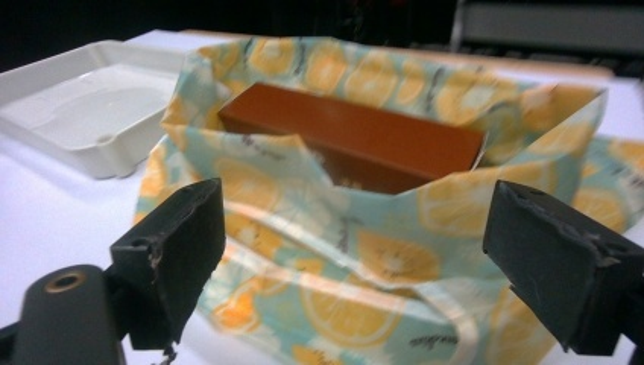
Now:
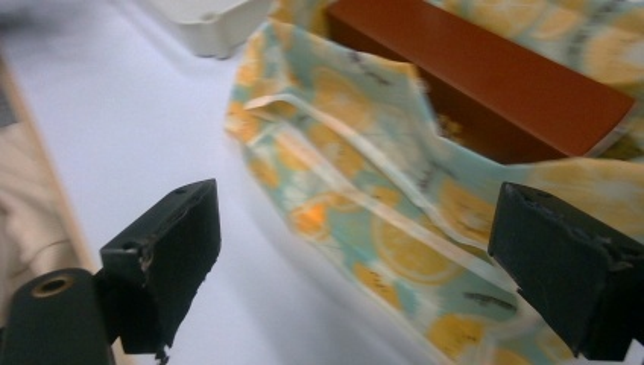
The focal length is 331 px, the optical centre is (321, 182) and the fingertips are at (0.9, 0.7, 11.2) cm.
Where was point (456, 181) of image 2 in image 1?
[364, 227]
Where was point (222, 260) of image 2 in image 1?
out of view
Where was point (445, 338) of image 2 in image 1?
out of view
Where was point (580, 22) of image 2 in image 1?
[426, 86]
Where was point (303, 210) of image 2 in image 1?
[228, 305]
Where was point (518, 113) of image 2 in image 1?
[401, 159]
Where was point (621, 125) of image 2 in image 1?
[482, 152]
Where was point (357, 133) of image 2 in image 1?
[269, 213]
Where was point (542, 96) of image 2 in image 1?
[416, 143]
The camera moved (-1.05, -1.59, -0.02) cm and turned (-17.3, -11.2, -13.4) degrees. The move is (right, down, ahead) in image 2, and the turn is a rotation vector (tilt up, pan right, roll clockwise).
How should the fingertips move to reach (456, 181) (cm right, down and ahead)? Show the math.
In image 1: (364, 227)
Lens distortion: small
Without the rotation = (364, 227) rotated by (17.3, 11.2, 13.4) degrees = (432, 144)
Parallax in y = 144 − 181 = -37 px
Pixels from centre = 144 − 182 = -38 px
Depth = (focal length × move down − pixels from centre × move ahead) / parallax = (331 × (-1.59) − (-38) × (-0.02)) / (-37) = (-526.29 − 0.76) / (-37) = -527.05 / (-37) = 14.2 cm
Right of the camera = (x − centre x) × depth / focal length = (456 − 321) × 14.2 / 331 = 5.8 cm
Down from the camera = (y − centre y) × depth / focal length = (181 − 182) × 14.2 / 331 = 0.0 cm
Offset = (right, down, depth) − fingertips = (5.8, 0.0, 14.2) − (0.9, 0.7, 11.2) = (4.9, -0.7, 3.0) cm
Between the fingers? no
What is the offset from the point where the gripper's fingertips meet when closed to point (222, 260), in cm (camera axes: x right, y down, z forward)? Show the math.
In image 1: out of view, so can't triangulate
Depth by eye ≈ 19.3 cm
Right of the camera = (x − centre x) × depth / focal length = (222 − 321) × 19.3 / 331 = -5.8 cm
Down from the camera = (y − centre y) × depth / focal length = (260 − 182) × 19.3 / 331 = 4.5 cm
Offset = (right, down, depth) − fingertips = (-5.8, 4.5, 19.3) − (0.9, 0.7, 11.2) = (-6.7, 3.8, 8.1) cm
Between the fingers? no
